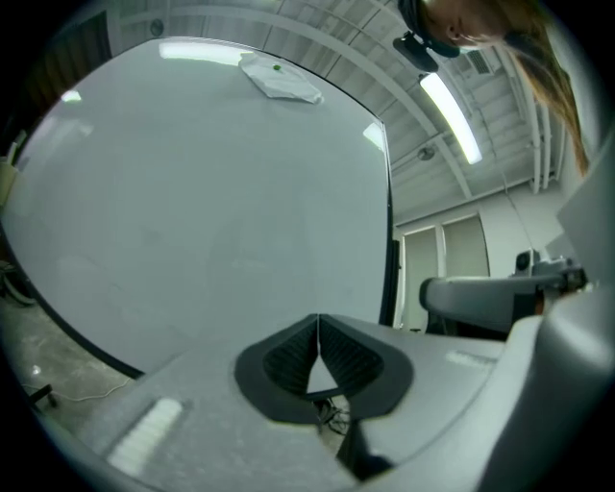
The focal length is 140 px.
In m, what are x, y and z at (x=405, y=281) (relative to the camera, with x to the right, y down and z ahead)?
(1.846, 0.708, 2.469)

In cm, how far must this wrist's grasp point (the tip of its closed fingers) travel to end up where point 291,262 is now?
8.1

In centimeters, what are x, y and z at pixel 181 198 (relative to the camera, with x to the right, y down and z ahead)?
(-14.7, -5.2, 12.8)

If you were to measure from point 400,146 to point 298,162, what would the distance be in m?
1.909

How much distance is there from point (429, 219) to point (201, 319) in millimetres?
3206

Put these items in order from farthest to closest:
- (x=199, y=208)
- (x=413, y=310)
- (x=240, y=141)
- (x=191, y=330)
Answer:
(x=413, y=310) > (x=240, y=141) > (x=199, y=208) > (x=191, y=330)

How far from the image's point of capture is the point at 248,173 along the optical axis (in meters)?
0.170

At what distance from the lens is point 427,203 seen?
2130 millimetres

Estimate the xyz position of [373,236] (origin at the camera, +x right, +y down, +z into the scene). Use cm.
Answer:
(11.8, -1.5, 26.0)

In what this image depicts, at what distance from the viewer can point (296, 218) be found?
19.1cm

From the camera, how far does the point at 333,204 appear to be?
22.7 centimetres

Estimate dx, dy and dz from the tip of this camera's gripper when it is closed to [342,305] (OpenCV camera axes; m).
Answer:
(0.039, 0.036, 0.091)

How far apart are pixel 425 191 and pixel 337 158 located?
2534 mm

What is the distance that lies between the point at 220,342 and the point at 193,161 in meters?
0.216

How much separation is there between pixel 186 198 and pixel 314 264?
177 mm

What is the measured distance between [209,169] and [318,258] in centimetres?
18.3

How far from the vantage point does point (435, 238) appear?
6.895 feet

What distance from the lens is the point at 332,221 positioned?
21.9cm

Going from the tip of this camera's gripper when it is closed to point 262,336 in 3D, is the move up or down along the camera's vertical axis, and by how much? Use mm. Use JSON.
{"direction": "down", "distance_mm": 52}

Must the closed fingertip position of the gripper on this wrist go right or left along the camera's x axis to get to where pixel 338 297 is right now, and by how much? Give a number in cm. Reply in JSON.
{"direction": "right", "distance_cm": 3.3}

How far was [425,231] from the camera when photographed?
2331 mm

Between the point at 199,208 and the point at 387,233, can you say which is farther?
the point at 387,233

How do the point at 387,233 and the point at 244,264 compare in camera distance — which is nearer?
the point at 244,264

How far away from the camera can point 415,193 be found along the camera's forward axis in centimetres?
201.9

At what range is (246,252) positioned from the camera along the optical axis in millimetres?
155

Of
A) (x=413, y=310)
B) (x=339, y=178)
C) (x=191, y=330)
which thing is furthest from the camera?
(x=413, y=310)
